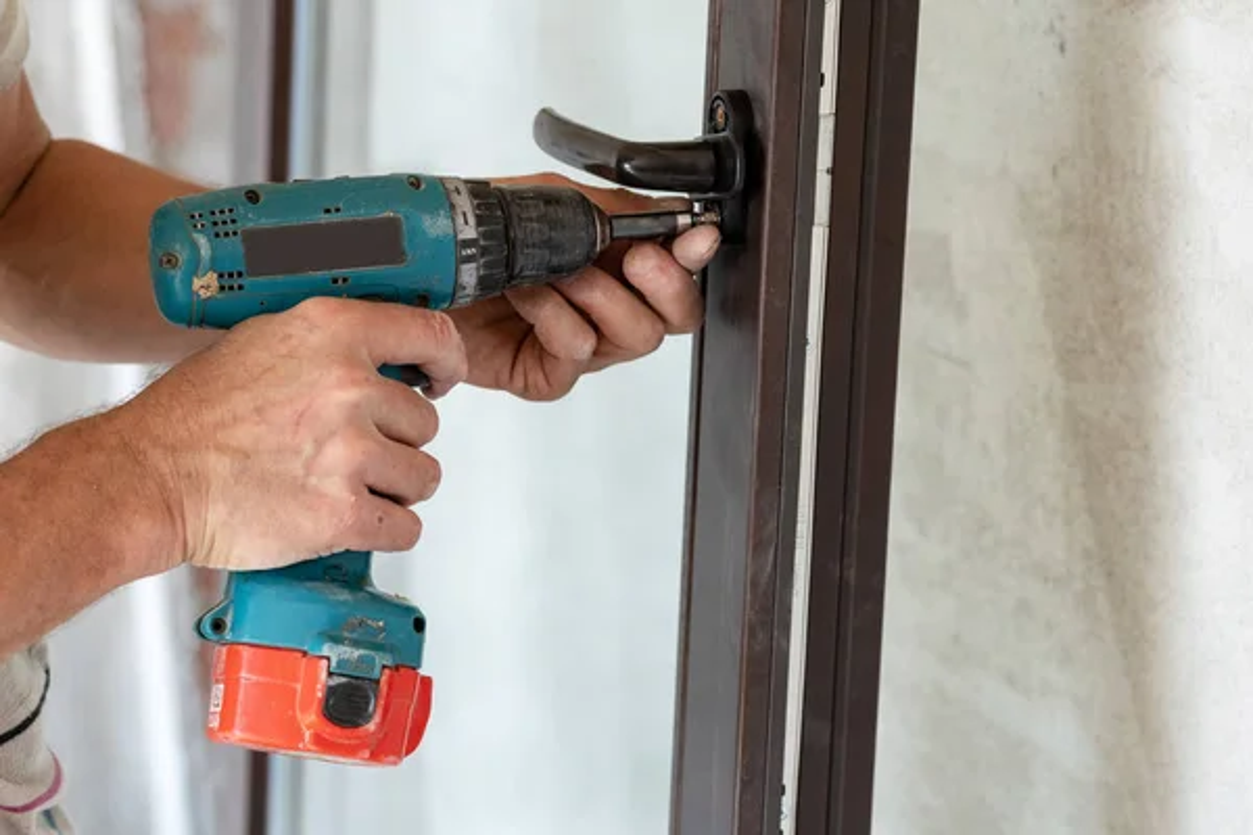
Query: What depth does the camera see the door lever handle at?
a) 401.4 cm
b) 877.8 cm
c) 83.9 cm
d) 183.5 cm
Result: c)
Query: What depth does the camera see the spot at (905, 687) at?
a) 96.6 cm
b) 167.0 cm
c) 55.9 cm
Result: a)
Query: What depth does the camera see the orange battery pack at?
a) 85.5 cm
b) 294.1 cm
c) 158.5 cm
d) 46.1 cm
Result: a)
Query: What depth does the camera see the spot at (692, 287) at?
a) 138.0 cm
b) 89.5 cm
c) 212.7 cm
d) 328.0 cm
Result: b)
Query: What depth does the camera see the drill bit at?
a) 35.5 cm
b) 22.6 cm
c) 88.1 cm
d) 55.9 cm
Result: c)
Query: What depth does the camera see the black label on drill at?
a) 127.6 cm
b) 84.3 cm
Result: b)
